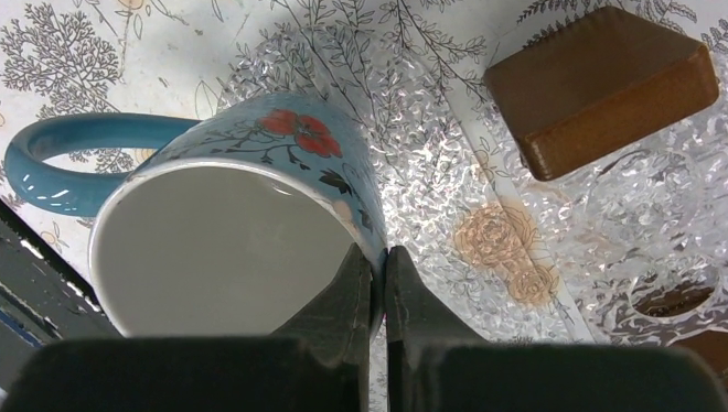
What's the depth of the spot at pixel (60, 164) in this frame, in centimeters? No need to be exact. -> Approximately 26 centimeters.
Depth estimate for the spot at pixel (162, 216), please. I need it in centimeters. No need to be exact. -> Roughly 15 centimeters from the viewpoint.
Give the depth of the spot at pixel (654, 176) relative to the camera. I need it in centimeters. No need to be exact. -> Depth: 23 centimeters.
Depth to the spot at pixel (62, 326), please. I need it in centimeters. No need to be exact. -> 32 centimeters or so.
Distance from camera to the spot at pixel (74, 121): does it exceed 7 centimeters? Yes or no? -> Yes
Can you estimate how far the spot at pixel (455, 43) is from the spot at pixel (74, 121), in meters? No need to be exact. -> ~0.15 meters
